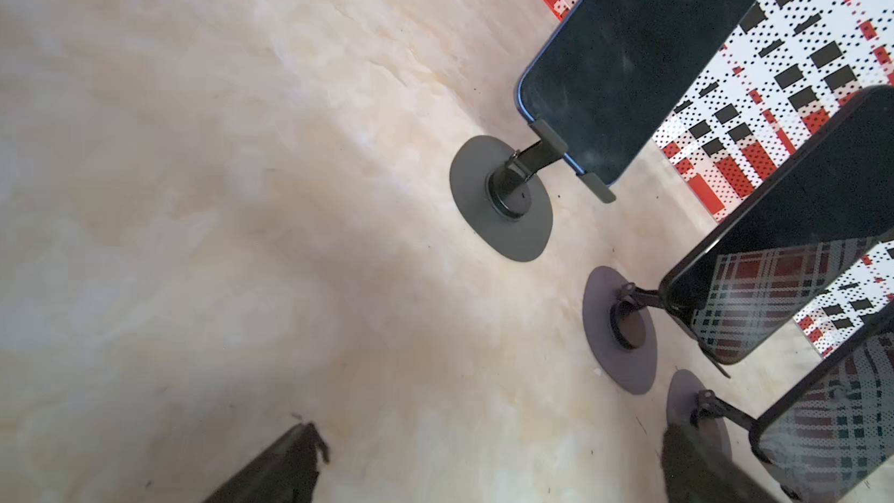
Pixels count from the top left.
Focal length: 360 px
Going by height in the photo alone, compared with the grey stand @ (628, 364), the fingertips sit lower.
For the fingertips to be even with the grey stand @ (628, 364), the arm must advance 5 inches.
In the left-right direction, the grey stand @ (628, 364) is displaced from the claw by 4 inches to the right.
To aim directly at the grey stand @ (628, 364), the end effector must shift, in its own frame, down.
